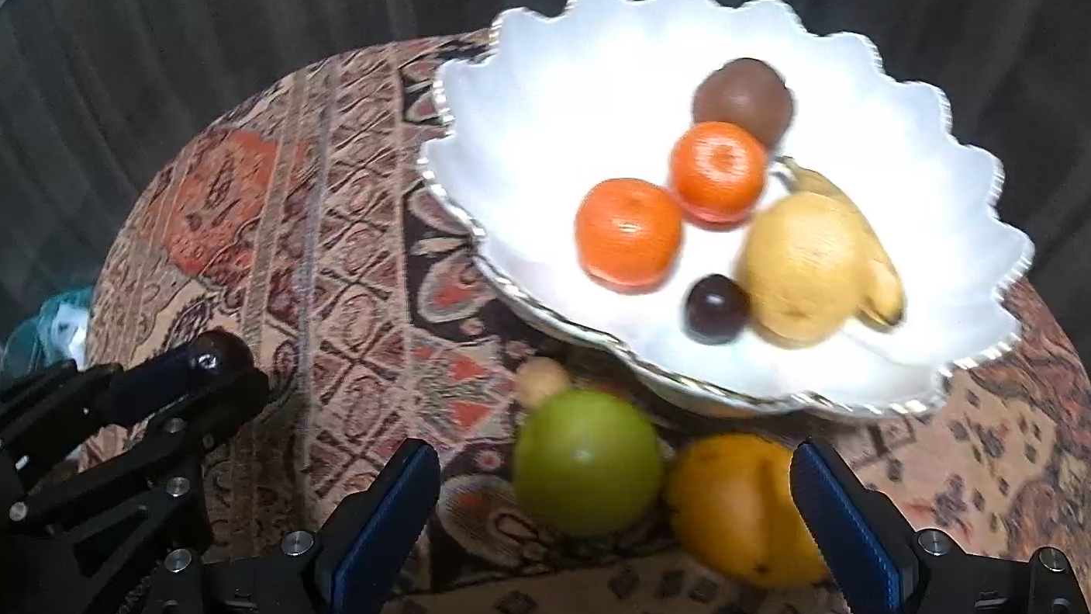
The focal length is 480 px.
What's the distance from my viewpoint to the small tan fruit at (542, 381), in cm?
The camera is 16.8 centimetres from the small tan fruit at (542, 381).
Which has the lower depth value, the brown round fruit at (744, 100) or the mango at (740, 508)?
Closer: the mango
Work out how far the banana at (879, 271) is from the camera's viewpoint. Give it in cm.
It's 18.4 centimetres away.
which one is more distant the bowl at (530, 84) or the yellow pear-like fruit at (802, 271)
The bowl is deeper.
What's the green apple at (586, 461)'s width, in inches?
1.8 inches
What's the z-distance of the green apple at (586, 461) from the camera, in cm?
The green apple at (586, 461) sits about 13.2 centimetres away.
